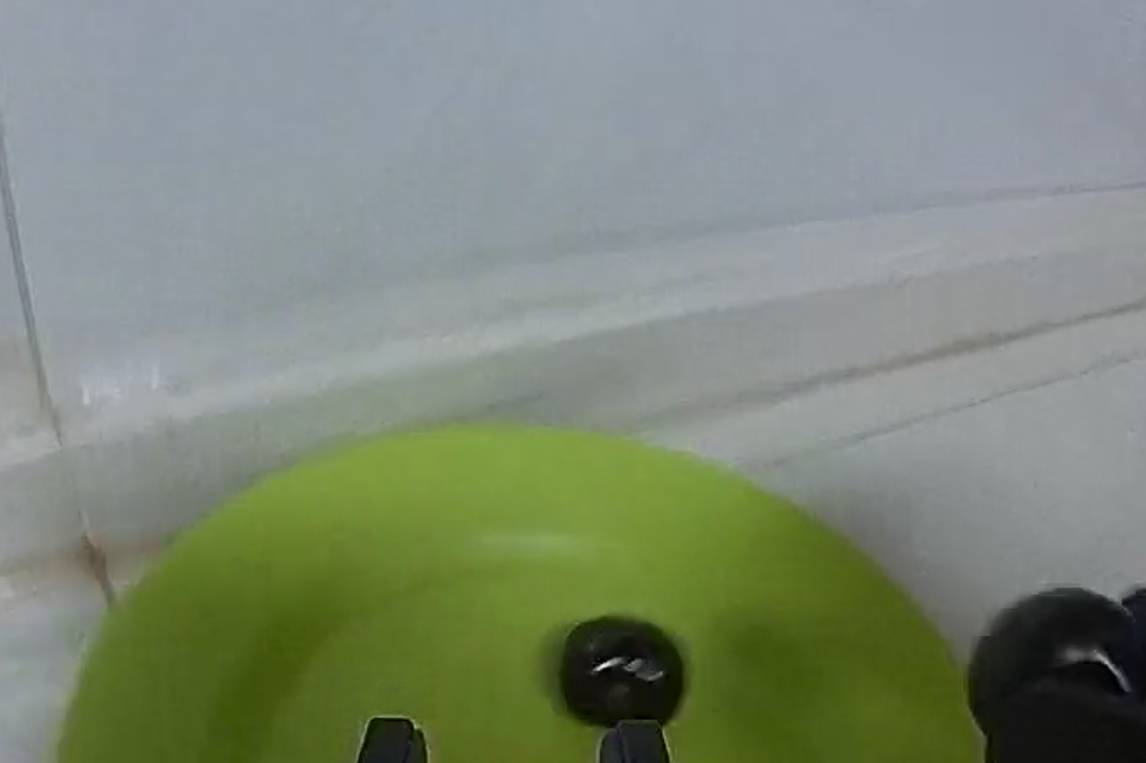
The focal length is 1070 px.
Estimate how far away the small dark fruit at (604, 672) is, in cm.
25.1
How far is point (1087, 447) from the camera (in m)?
0.365
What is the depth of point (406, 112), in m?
0.248
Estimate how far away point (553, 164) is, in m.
0.278
